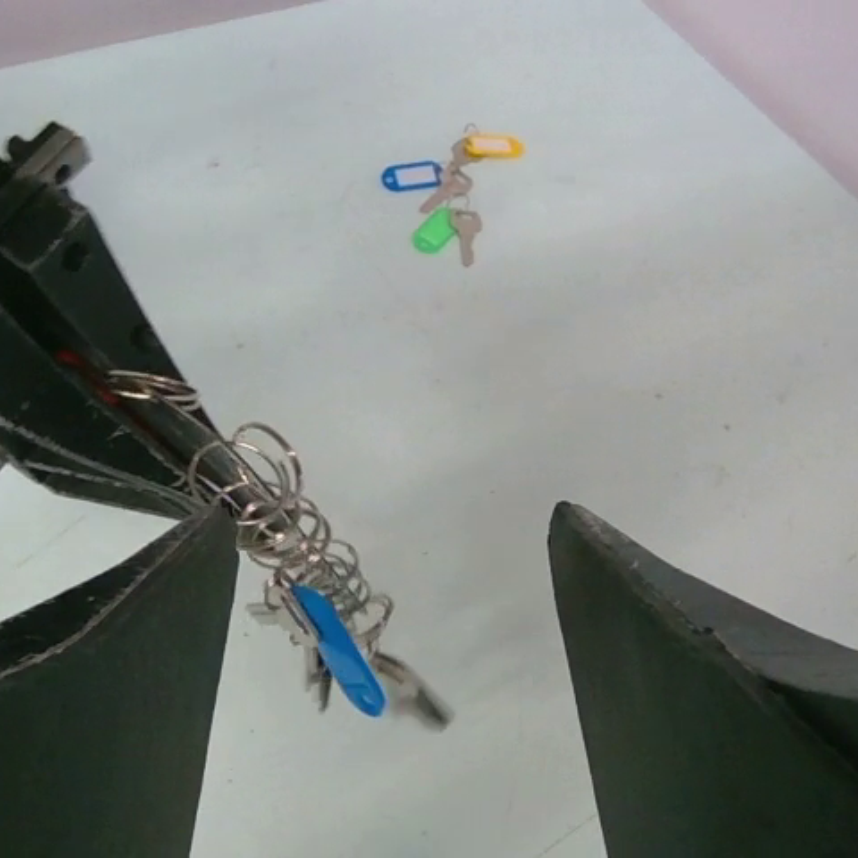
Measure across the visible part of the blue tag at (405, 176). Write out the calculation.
Real span ~ 4.6 cm
Edge pixels: (381, 179), (440, 174)
Apparent span = sqrt((440 - 381)**2 + (179 - 174)**2) = 59 px
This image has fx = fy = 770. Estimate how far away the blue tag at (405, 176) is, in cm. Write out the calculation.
Distance = focal length * real span / apparent span = 770 * 4.6 / 59 = 60.0 cm
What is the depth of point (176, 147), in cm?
58.5
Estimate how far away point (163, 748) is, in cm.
10.2
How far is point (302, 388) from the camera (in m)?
0.48
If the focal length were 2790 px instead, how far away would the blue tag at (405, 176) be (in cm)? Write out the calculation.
Distance = focal length * real span / apparent span = 2790 * 4.6 / 59 = 217.5 cm
